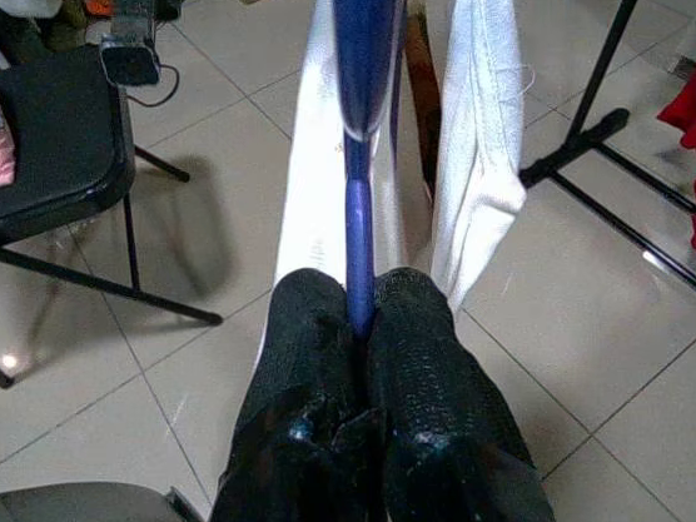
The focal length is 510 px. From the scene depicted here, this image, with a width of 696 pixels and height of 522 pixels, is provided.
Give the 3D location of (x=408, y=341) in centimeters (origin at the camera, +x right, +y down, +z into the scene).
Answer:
(0.8, 1.1, 7.0)

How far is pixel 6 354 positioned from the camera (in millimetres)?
1014

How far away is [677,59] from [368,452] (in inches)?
58.16

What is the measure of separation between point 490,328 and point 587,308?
0.178 metres

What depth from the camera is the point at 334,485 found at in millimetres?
59

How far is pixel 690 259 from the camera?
0.944m

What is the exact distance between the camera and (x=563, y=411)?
32.38 inches

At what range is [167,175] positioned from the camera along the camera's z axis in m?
1.225

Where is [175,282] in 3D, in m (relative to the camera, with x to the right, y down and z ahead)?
(-0.366, 0.045, 1.054)

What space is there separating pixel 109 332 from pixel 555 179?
0.987m

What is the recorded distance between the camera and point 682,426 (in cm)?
79.9

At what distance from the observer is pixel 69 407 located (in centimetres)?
93.4

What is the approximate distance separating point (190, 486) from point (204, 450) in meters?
0.060

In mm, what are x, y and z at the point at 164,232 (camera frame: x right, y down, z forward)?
(-420, -67, 1132)

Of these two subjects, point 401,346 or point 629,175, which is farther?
point 629,175

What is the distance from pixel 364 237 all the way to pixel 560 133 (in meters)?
1.210

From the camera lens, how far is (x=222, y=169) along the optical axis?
1.207 m

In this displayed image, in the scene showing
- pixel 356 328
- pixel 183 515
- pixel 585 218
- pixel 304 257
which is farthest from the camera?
pixel 585 218

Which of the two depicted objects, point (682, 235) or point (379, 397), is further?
point (682, 235)

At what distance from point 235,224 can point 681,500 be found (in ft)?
3.034

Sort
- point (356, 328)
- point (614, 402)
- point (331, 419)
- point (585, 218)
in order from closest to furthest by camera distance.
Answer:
point (331, 419)
point (356, 328)
point (614, 402)
point (585, 218)

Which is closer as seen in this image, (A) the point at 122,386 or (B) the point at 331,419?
(B) the point at 331,419

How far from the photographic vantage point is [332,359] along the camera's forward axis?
0.229ft
